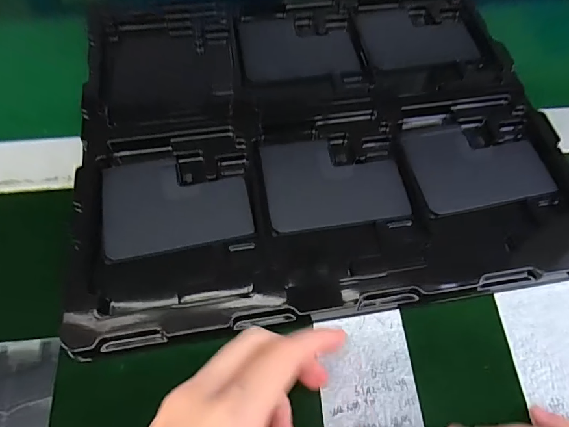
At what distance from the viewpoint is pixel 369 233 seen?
25.8 cm

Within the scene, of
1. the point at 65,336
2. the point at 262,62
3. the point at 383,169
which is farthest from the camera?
the point at 262,62

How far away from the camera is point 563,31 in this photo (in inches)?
20.08

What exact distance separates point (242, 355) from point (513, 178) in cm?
21.1

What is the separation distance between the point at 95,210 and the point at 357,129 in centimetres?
18.3

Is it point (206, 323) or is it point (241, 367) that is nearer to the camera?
point (241, 367)

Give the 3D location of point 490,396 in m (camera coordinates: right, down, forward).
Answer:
(0.110, 0.098, 0.215)

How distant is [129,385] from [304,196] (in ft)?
0.49

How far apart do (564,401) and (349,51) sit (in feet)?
0.92

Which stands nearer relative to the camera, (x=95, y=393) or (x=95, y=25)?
(x=95, y=393)

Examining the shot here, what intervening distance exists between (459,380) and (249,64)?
26.3 cm

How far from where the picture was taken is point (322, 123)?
29.7 cm

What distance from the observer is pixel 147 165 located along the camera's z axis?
28.9 centimetres

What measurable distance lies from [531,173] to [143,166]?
263 mm

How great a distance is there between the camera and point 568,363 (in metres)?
0.22

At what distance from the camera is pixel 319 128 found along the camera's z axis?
0.29 m

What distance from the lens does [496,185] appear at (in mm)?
269

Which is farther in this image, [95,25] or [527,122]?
[95,25]

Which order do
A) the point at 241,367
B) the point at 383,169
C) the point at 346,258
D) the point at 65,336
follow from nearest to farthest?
1. the point at 241,367
2. the point at 65,336
3. the point at 346,258
4. the point at 383,169

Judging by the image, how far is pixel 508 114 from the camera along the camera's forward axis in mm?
298

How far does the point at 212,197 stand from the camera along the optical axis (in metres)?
0.27

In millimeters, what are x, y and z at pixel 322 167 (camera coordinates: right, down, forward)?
(26, -31, 280)

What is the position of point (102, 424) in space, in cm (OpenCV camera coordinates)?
(-9.5, 11.0, 21.4)
